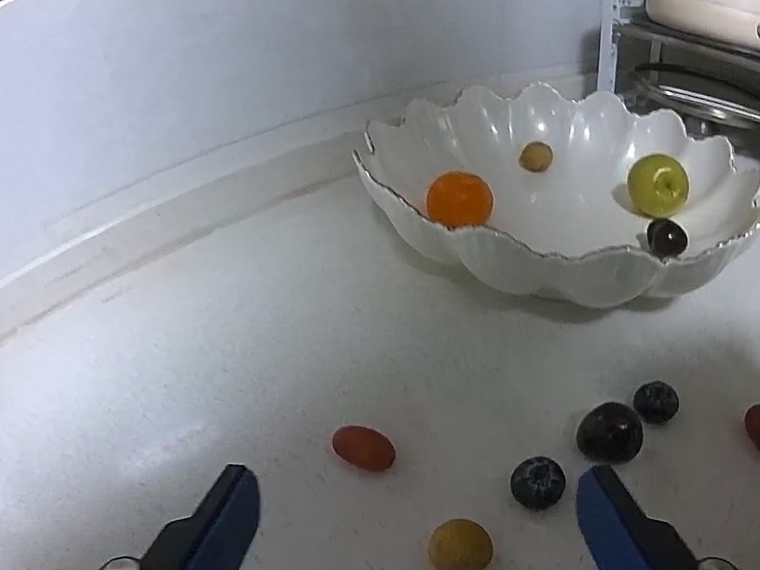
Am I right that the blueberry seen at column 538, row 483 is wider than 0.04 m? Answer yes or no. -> no
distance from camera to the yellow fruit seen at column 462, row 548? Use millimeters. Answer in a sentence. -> From the lens, the yellow fruit seen at column 462, row 548 is about 163 mm away.
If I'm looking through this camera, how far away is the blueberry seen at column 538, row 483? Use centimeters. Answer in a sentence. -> The depth of the blueberry seen at column 538, row 483 is 19 cm.
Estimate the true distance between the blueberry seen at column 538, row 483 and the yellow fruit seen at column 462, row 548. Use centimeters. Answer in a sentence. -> Taking depth into account, the blueberry seen at column 538, row 483 and the yellow fruit seen at column 462, row 548 are 4 cm apart.
